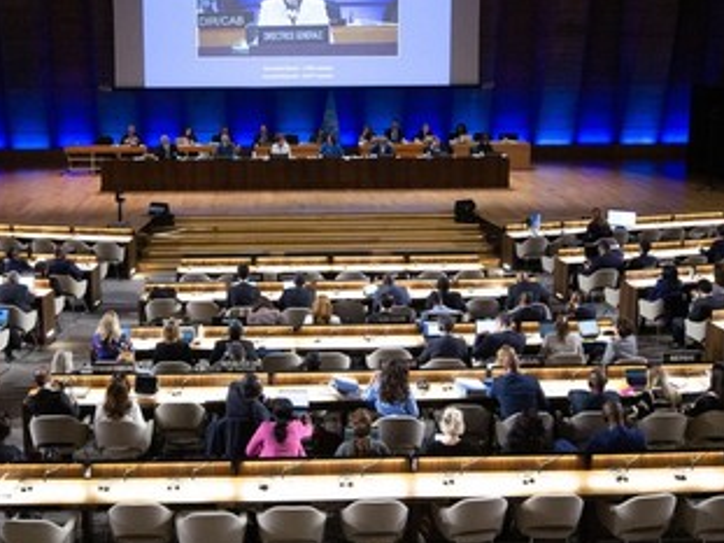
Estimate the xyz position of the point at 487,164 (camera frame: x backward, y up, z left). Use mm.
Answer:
(-20937, 2103, -2429)

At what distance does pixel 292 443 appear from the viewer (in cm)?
810

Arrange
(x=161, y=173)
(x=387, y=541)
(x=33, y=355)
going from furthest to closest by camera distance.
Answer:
(x=161, y=173) → (x=33, y=355) → (x=387, y=541)

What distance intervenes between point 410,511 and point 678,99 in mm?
19392

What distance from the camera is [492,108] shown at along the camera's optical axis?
24.6m

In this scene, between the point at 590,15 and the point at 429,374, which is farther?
the point at 590,15

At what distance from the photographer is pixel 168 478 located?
25.0 ft

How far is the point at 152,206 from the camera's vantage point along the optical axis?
18255mm

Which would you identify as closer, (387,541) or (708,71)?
(387,541)

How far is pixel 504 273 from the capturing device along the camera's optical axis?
14.8 m

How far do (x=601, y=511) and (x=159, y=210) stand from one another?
11.6m

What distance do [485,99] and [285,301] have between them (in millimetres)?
13281

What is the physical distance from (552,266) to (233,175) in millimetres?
7480

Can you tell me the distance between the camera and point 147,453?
925 centimetres

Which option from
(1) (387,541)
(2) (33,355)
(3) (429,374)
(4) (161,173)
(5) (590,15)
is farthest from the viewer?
(5) (590,15)

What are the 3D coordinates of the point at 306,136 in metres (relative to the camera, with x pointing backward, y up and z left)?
(-24.08, 3.07, 1.27)

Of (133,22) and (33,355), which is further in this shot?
(133,22)

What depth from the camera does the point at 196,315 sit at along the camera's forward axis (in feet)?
40.7

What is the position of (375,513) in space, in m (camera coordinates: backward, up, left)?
(-7.27, -1.58, -0.08)

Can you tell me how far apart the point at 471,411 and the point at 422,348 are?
1.75 metres

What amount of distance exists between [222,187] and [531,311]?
10.4m

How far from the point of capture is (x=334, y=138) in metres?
21.9

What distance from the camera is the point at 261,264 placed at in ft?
52.2
